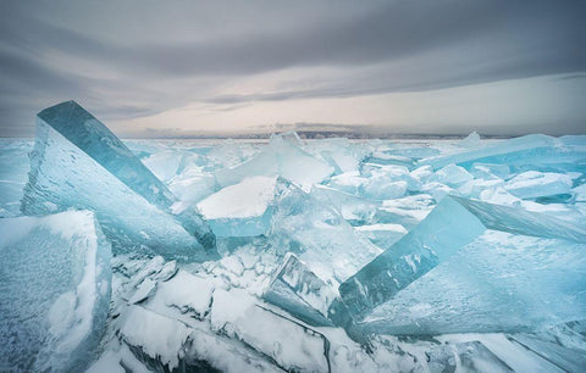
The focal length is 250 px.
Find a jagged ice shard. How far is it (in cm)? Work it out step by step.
Position in the image: (109, 187)
Opposite edges: (36, 138), (211, 252)
Span in pixels = sqrt((211 - 36)^2 + (252 - 138)^2) = 209 px
True span ≈ 110.0 cm
Distance = focal length * true span / span in pixels = 250 * 110.0 / 209 = 131.6 cm
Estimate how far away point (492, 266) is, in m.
0.98
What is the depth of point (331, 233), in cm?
154.3
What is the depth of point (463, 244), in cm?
93.8
